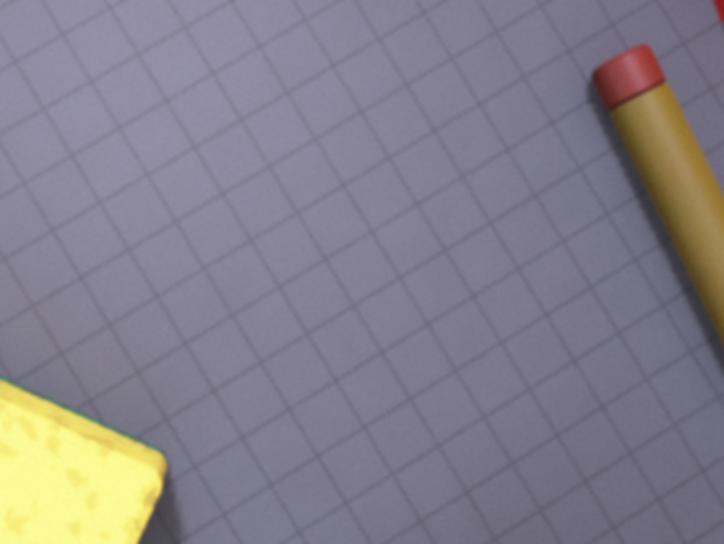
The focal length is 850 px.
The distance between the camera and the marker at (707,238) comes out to 7.6 inches.
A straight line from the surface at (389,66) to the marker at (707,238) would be 3.0 inches long.
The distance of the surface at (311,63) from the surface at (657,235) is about 3.4 inches.
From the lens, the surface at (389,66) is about 7.7 inches away.
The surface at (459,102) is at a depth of 7.8 inches.
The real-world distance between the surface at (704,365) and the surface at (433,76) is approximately 3.5 inches.
